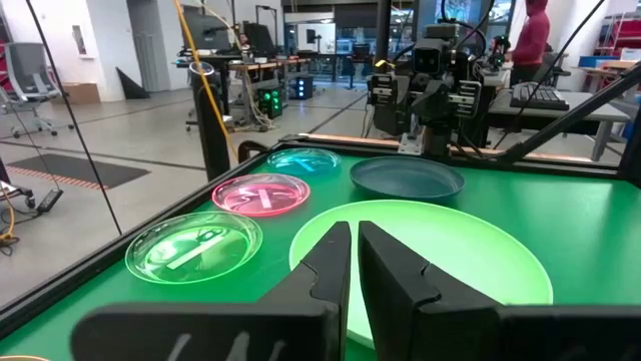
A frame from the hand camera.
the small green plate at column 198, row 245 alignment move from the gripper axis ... 168 mm left; 157 mm down
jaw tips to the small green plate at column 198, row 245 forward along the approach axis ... 260 mm
